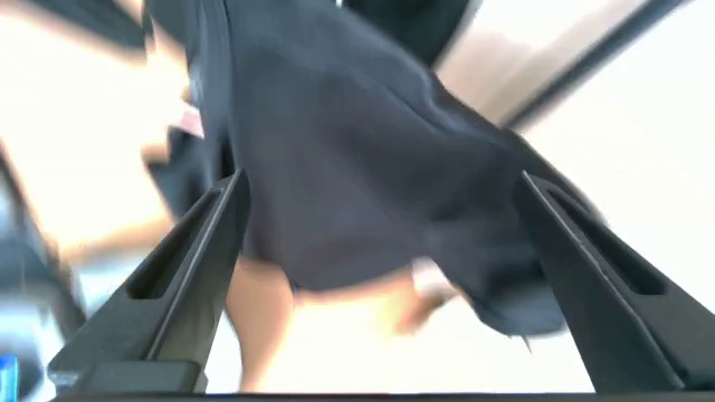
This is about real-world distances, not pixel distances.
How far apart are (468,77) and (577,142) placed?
23.5cm

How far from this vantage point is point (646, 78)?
1.642ft

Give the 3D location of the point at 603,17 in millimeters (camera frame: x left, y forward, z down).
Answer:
(-340, 495, -257)

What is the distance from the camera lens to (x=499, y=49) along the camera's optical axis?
0.64m

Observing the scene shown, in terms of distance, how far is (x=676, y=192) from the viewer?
51.4 centimetres

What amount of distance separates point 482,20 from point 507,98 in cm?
16.7

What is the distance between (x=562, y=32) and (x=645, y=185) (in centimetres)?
27.0

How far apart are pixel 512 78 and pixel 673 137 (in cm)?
26.9

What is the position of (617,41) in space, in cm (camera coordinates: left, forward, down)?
(-22.9, 31.6, -14.3)

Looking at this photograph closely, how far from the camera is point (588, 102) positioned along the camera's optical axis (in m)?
0.55

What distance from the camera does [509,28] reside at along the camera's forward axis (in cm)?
59.3

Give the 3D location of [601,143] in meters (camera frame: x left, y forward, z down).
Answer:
(-0.424, 0.625, -0.104)

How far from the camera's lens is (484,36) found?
2.015 feet

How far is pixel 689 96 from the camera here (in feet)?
1.62

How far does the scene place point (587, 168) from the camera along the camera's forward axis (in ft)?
2.16

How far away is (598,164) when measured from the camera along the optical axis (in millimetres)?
635

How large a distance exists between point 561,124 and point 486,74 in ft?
0.58
